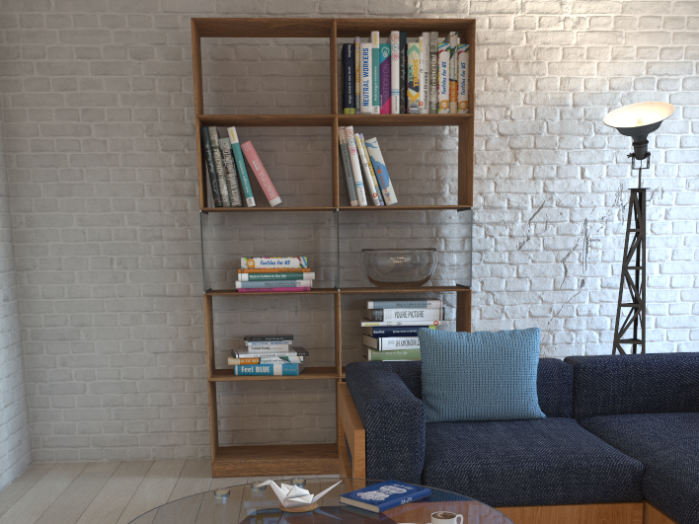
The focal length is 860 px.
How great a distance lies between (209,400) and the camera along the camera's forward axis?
13.9ft

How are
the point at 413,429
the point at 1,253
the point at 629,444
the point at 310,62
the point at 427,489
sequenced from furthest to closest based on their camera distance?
1. the point at 310,62
2. the point at 1,253
3. the point at 629,444
4. the point at 413,429
5. the point at 427,489

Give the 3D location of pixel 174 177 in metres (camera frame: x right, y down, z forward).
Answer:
(-0.91, -0.43, 4.61)

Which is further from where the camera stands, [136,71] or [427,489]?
[136,71]

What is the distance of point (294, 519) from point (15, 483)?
246 centimetres

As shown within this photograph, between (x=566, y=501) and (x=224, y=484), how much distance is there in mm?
1837

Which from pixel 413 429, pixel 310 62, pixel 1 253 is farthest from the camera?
pixel 310 62

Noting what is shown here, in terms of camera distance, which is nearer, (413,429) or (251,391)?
(413,429)

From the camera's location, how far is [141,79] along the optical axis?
181 inches

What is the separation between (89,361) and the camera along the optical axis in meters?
4.60

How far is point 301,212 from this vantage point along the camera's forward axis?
4658mm

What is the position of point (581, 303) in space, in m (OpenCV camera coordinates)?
(1.27, 0.23, 4.77)

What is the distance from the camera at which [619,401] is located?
12.3 feet

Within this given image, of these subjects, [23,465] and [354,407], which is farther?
[23,465]

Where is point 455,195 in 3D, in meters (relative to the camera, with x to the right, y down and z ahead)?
(0.56, -0.34, 4.71)

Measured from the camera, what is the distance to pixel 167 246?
15.1 feet

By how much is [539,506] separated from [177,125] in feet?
9.01

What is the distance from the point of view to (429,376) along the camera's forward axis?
3.60 metres

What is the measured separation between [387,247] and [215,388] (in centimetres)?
119

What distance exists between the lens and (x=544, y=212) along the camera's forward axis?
4.75 metres

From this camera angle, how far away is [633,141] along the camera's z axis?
4771mm

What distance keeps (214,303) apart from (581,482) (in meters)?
2.35

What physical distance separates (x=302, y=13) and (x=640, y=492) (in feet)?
9.62
